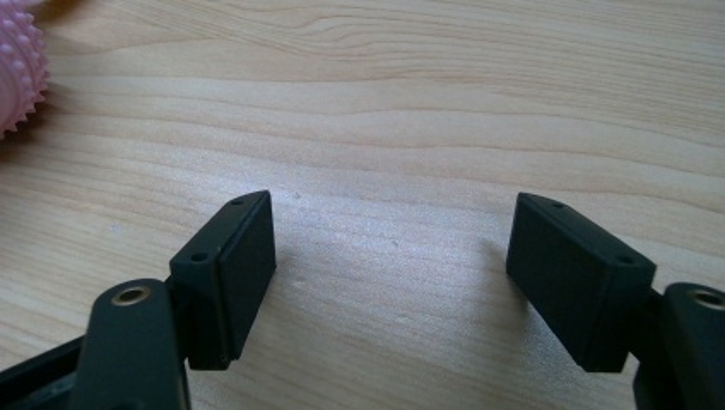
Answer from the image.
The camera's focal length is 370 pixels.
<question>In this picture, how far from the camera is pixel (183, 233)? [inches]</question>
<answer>Looks like 4.3 inches.</answer>
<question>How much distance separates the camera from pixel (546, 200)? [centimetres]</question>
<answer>It's 8.5 centimetres away.</answer>
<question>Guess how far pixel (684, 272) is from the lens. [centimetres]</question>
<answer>Depth: 10.3 centimetres.</answer>
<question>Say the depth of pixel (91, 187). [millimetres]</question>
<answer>I'd say 116 millimetres.</answer>
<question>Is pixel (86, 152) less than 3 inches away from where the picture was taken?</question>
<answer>no</answer>
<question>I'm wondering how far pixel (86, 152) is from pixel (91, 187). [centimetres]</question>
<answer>About 1.5 centimetres.</answer>
